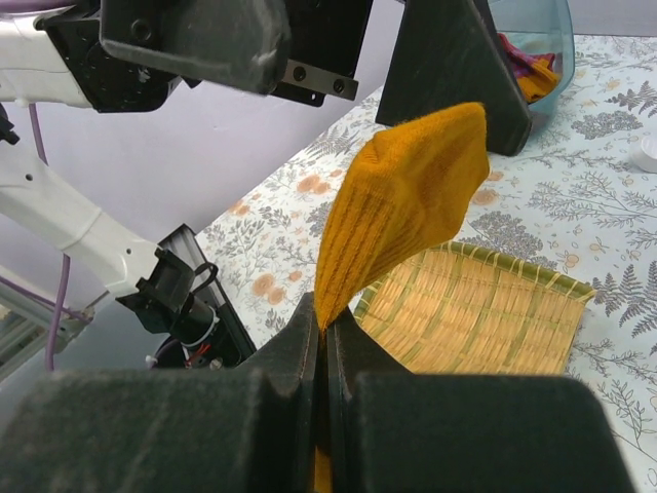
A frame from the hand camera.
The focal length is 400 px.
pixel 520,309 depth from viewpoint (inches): 14.8
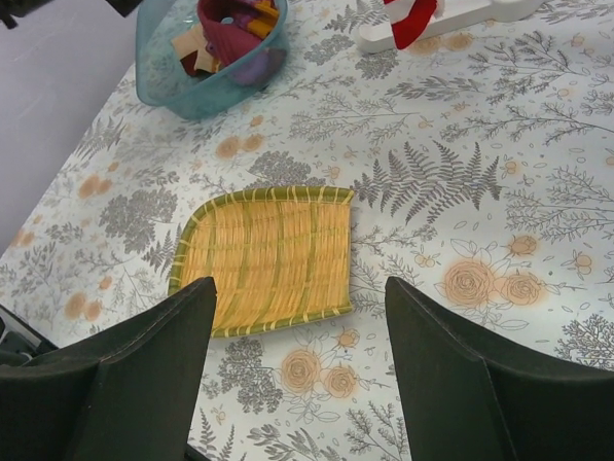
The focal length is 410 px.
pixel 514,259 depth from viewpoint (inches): 13.5
